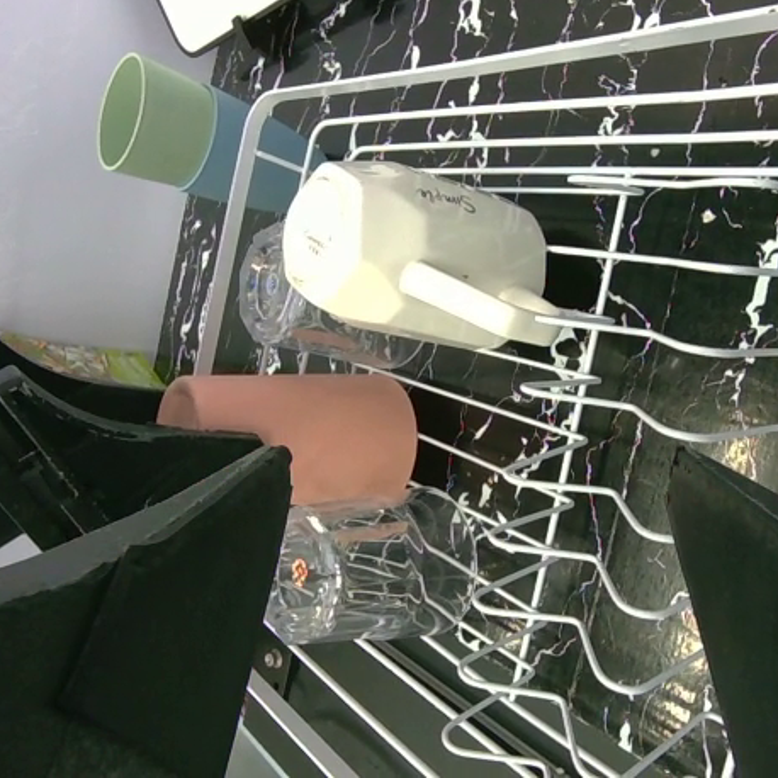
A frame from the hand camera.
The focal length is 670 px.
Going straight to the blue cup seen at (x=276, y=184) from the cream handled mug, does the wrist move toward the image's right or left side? left
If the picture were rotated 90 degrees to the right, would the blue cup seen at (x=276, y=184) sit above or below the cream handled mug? above
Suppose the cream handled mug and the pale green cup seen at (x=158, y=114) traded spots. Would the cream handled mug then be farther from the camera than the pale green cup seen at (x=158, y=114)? yes
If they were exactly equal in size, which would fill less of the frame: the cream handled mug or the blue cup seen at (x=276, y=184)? the blue cup
